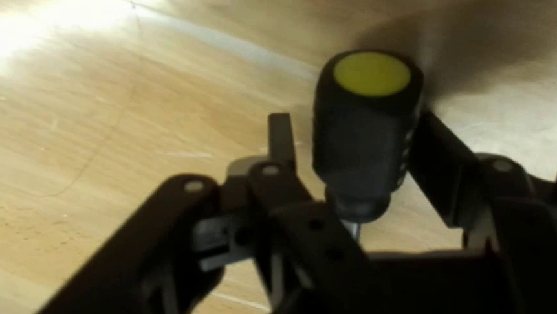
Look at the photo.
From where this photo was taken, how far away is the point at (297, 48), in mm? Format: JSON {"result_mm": 159}
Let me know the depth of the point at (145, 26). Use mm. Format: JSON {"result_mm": 168}
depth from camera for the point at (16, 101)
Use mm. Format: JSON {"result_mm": 209}
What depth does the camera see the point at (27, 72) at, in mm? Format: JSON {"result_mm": 197}
